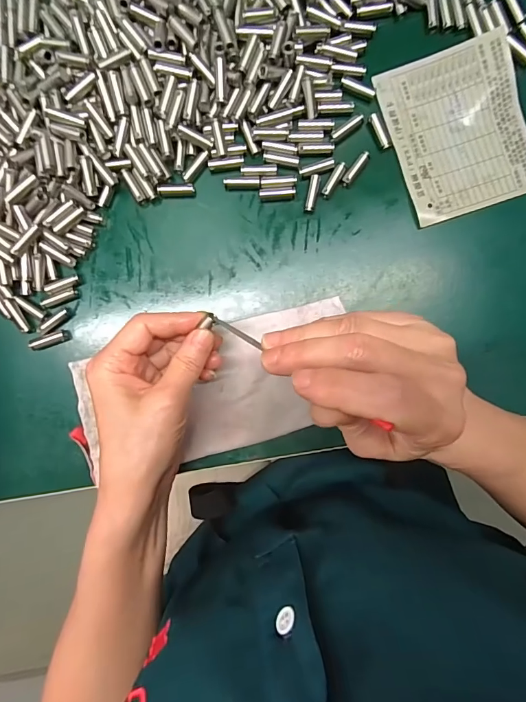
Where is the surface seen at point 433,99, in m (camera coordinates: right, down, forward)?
(0.117, -0.173, 0.280)

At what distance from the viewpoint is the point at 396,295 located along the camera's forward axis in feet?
0.93

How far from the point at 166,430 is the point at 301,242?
6.14 inches

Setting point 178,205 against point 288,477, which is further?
point 288,477

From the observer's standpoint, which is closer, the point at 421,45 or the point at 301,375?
the point at 301,375

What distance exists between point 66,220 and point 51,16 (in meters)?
0.14

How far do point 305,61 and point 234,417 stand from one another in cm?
24.4

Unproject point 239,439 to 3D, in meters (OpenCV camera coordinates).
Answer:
(-0.016, 0.061, 0.281)

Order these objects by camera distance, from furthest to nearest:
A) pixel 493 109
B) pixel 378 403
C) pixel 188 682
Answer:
pixel 493 109 → pixel 188 682 → pixel 378 403

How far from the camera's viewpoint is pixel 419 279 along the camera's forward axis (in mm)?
283

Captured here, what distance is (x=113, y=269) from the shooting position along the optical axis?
11.35 inches

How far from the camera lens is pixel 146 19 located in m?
0.27

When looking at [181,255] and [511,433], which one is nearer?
[511,433]

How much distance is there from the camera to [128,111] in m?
0.27

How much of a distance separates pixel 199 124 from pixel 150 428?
7.97 inches

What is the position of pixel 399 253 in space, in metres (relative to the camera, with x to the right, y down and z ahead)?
(0.095, -0.068, 0.284)

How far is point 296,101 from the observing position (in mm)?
273

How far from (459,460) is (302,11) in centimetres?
30.1

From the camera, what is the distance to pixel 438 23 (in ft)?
0.90

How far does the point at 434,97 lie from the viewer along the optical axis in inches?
11.03

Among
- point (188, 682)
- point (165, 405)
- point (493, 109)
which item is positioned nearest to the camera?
point (188, 682)

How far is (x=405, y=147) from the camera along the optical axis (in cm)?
27.9

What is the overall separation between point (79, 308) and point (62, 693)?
0.24 metres
